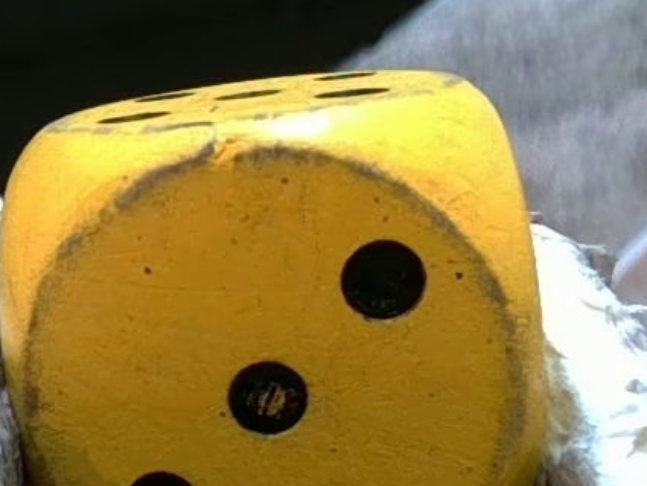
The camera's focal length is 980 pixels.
Q: Depth of point column 588, row 63 from the viewer, in centimetres? Digits only.
A: 76.7
Q: Depth of point column 554, row 49 from the viewer, in centimetres? Digits only.
A: 76.9
Q: Depth of point column 497, row 63 from the viewer, in centimetres? Digits only.
A: 76.3
Q: Depth of point column 559, row 124 from the viewer, in centimetres? Digits only.
A: 76.3
Q: Depth of point column 568, row 17 from the viewer, in centimetres? Digits only.
A: 77.4
Q: Say how far point column 568, row 17 is from point column 559, row 124. [centimetres] Digits only.
A: 8.1
Q: Calculate the distance from point column 497, row 63 to point column 554, row 49. [centimetres] Digits only.
A: 4.4
